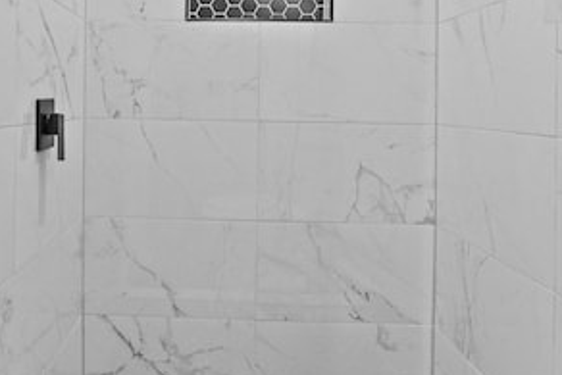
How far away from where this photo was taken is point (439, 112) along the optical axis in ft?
7.97

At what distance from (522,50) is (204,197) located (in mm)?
1103

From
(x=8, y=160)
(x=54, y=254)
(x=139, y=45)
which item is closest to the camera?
(x=8, y=160)

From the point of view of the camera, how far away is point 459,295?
225 centimetres

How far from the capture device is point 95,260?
240cm

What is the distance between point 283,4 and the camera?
2.46 metres

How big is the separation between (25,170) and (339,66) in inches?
46.7

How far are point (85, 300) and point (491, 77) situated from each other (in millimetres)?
1445

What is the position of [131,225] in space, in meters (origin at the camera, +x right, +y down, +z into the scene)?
(-0.50, 0.13, 2.41)

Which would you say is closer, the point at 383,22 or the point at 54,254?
the point at 54,254

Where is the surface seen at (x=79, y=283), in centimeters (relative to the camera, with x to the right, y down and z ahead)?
(-66, 31, 233)

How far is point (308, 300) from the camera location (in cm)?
248

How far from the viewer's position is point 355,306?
8.20ft

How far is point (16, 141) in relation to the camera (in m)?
1.52

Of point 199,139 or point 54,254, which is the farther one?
point 199,139

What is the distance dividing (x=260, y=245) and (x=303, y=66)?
2.01ft

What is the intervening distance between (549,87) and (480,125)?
1.40ft

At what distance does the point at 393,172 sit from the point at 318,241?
1.11ft

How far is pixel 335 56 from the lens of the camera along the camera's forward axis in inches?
95.7

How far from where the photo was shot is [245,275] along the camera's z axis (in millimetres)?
2458

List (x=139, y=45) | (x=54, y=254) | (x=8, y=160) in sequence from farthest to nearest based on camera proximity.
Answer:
1. (x=139, y=45)
2. (x=54, y=254)
3. (x=8, y=160)

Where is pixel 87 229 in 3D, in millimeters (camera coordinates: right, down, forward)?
(-649, 142, 2389)
